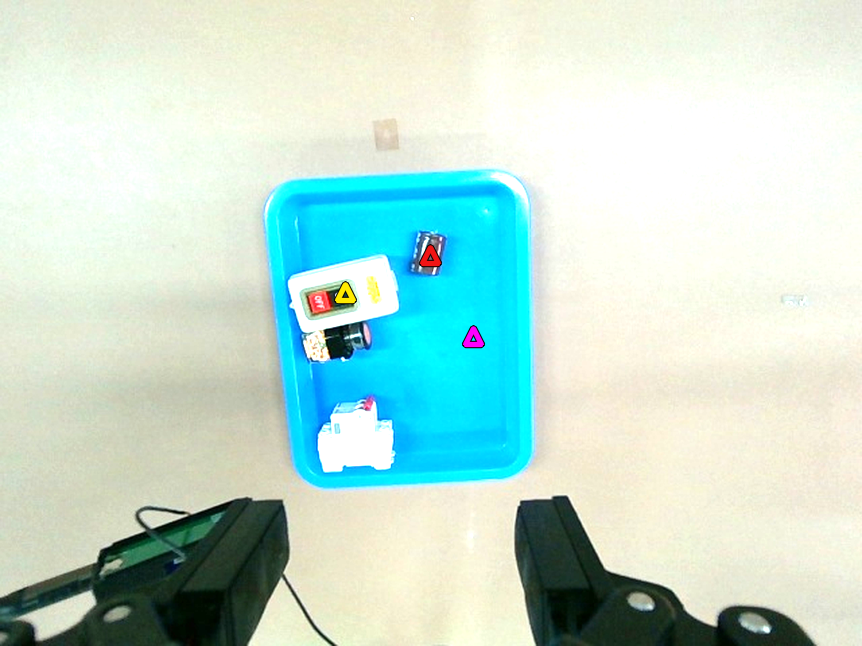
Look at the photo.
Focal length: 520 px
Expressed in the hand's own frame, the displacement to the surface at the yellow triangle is 8 cm left, 7 cm up and 35 cm forward.
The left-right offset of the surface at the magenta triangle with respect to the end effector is 5 cm right.
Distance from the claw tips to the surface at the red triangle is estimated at 39 cm.
